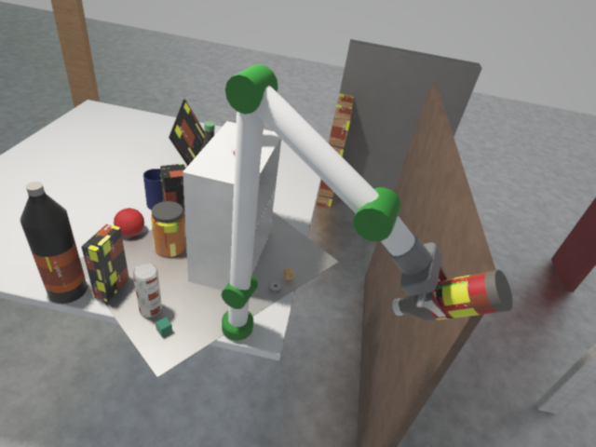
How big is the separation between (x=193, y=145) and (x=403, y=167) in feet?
2.892

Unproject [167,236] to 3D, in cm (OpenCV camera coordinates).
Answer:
(-34.9, 3.4, 108.3)

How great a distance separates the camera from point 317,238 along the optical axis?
2.419m

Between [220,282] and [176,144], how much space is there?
0.537 metres

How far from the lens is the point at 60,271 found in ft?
2.993

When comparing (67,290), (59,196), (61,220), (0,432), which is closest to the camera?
(61,220)

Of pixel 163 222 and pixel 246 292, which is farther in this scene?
pixel 163 222

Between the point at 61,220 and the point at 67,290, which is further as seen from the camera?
the point at 67,290

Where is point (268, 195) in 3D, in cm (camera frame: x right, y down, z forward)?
(-8.2, -7.9, 113.4)

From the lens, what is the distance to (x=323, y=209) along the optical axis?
2.655 metres

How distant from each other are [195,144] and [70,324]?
3.213ft

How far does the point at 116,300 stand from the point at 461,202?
85.8 cm

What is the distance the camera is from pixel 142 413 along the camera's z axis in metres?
1.507

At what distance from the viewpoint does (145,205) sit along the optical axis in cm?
130.2

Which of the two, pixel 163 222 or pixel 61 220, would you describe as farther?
pixel 163 222

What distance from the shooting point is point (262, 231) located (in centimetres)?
126.9

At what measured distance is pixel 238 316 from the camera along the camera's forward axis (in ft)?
3.023

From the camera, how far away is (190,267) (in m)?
1.043

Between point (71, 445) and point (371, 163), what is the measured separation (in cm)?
226.3

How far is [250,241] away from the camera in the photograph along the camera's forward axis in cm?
78.9

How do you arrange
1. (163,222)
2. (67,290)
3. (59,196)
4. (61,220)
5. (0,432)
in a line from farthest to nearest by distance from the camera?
1. (0,432)
2. (59,196)
3. (163,222)
4. (67,290)
5. (61,220)

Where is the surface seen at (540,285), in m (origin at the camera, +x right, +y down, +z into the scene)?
(1.411, 0.360, 2.364)

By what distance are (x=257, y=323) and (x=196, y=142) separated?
0.792 meters
